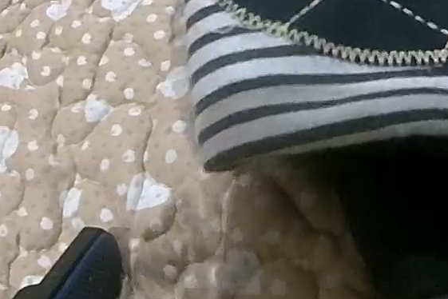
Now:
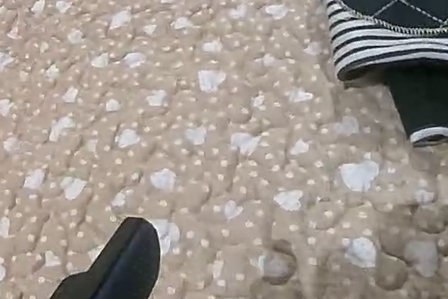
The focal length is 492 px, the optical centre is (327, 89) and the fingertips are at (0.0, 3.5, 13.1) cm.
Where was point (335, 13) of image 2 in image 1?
[202, 15]
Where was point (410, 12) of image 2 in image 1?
[376, 12]
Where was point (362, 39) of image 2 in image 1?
[260, 86]
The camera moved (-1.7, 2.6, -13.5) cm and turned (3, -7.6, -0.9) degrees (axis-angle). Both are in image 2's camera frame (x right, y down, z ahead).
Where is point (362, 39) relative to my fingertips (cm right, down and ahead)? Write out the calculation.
Same point in image 1: (260, 86)
Lens distortion: small
Corrected for the turn = (260, 86) rotated by (-3, 7.6, 0.9) degrees = (326, 111)
Shift in y = 111 - 39 = 72 px
Pixels from centre = 111 - 89 = 22 px
Depth = (focal length * move down - pixels from centre * move ahead) / shift = (492 * 2.6 - 22 * (-13.5)) / 72 = (1279.2 - (-297)) / 72 = 1576.2 / 72 = 21.9 cm
Right of the camera = (x - centre x) * depth / focal length = (362 - 327) * 21.9 / 492 = 1.6 cm
Down from the camera = (y - centre y) * depth / focal length = (39 - 89) * 21.9 / 492 = -2.2 cm
Offset = (right, down, depth) - fingertips = (1.6, -2.2, 21.9) - (0.0, 3.5, 13.1) = (1.6, -5.7, 8.8) cm
Between the fingers? no
